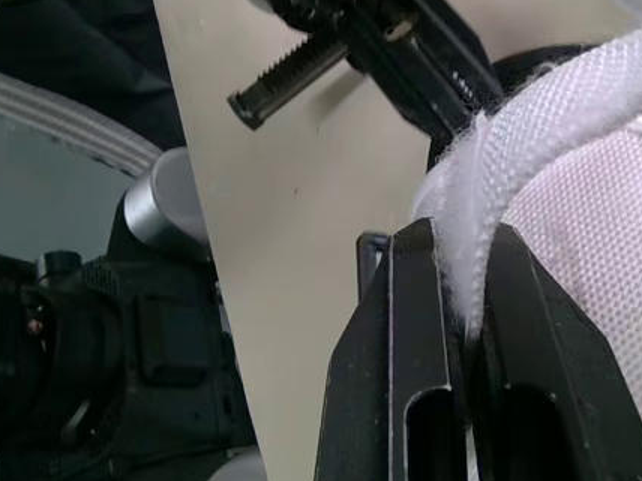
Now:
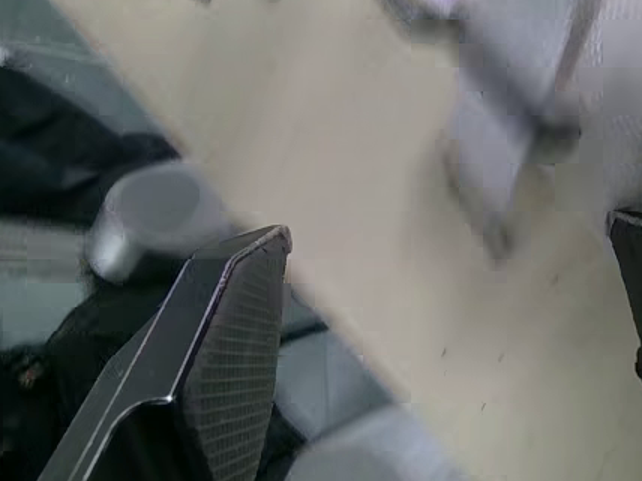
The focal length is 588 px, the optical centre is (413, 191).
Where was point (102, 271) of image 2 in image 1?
[129, 220]
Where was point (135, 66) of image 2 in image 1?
[196, 110]
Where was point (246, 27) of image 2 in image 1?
[290, 131]
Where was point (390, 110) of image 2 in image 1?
hidden
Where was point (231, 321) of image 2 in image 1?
on the gripper
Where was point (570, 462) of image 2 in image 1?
out of view
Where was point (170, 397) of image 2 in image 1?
on the gripper
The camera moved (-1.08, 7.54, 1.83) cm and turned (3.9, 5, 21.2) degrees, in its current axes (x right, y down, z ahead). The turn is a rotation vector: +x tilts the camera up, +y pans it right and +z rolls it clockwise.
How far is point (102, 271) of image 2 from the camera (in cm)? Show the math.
Match in image 1: (129, 220)
Lens distortion: small
Corrected for the turn = (129, 220) rotated by (-3.9, -5, -21.2) degrees = (100, 378)
Shift in y = 378 − 271 = 107 px
Pixels from centre = 378 − 191 = 187 px
Depth = (focal length × move down − pixels from centre × move ahead) ÷ shift = (588 × 7.54 − 187 × 1.83) ÷ 107 = (4433.52 − 342.21) ÷ 107 = 4091.31 ÷ 107 = 38.2 cm
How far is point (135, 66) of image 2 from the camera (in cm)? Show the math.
Match in image 1: (196, 110)
Lens distortion: small
Corrected for the turn = (196, 110) rotated by (-3.9, -5, -21.2) degrees = (129, 244)
Shift in y = 244 − 66 = 178 px
Pixels from centre = 244 − 191 = 53 px
Depth = (focal length × move down − pixels from centre × move ahead) ÷ shift = (588 × 7.54 − 53 × 1.83) ÷ 178 = (4433.52 − 96.99) ÷ 178 = 4336.53 ÷ 178 = 24.4 cm
